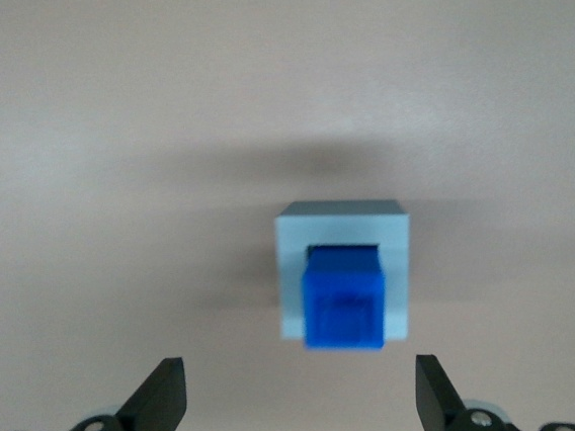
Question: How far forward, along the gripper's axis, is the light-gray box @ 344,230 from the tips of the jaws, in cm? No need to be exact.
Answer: Roughly 12 centimetres

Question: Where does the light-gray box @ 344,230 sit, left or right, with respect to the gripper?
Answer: Right

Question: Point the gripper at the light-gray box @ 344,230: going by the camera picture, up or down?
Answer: Up

